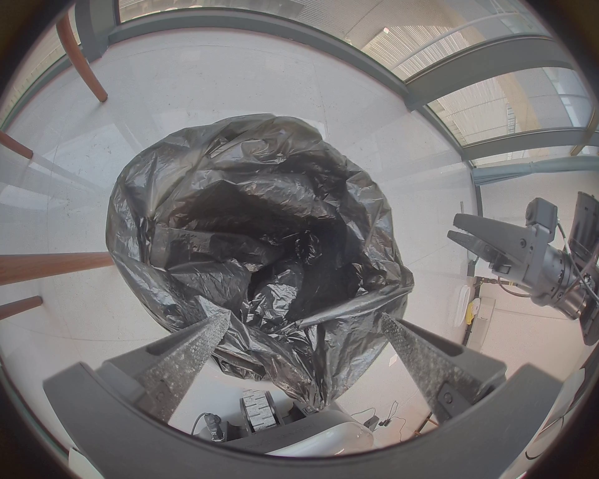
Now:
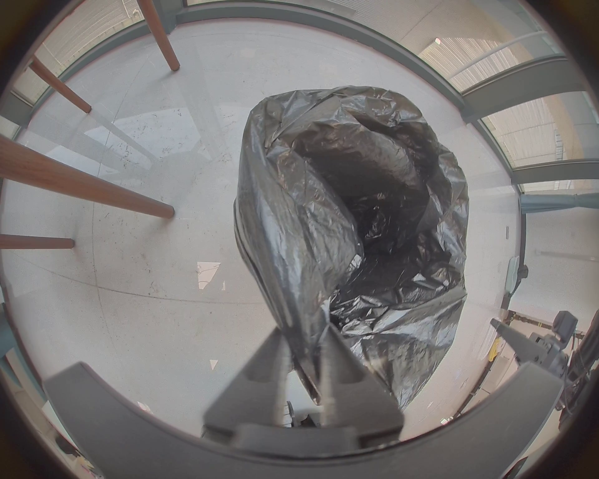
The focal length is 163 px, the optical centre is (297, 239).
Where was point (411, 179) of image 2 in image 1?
[319, 211]
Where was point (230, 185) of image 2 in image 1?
hidden
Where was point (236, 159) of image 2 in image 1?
hidden
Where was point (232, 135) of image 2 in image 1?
hidden
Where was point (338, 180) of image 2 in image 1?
[240, 233]
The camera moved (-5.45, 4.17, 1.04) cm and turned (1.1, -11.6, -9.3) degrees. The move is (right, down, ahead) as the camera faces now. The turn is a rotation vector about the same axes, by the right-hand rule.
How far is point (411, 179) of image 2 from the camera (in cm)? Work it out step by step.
Match in image 1: (319, 211)
Lens distortion: too large to triangulate
Estimated depth ≈ 13.0 cm
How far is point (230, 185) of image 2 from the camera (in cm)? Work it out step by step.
Match in image 1: hidden, so can't triangulate
Estimated depth ≈ 31.0 cm
